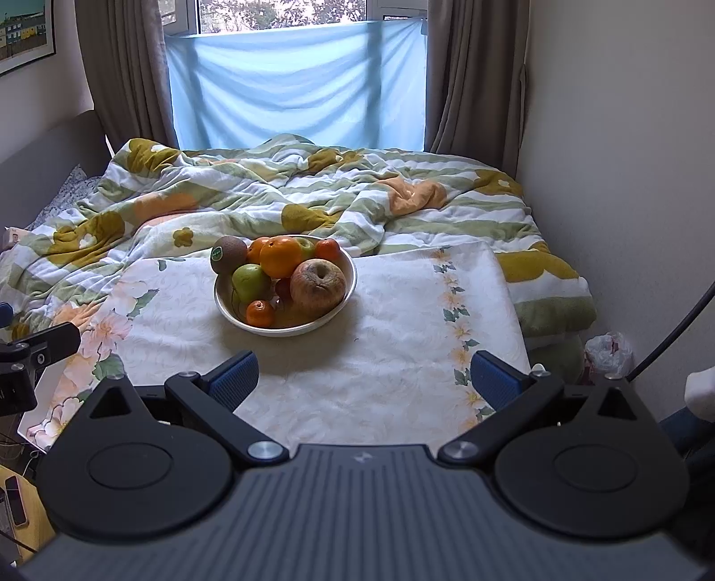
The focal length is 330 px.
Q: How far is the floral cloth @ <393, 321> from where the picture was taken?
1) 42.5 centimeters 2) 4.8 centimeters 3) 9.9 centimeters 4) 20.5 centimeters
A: 1
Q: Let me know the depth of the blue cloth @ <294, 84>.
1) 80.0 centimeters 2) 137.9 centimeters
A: 2
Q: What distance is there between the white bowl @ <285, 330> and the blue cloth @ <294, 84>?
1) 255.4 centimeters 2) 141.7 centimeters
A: 2
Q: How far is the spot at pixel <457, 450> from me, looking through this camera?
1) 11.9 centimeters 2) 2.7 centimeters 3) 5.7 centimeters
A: 3
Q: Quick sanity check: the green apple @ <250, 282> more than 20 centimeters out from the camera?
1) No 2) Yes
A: 2
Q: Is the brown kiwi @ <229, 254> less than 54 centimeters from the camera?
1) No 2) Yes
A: 2
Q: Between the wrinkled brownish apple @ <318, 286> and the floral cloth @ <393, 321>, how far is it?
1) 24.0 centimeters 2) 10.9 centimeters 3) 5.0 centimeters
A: 2
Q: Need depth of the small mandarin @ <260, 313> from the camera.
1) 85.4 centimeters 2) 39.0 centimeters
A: 2
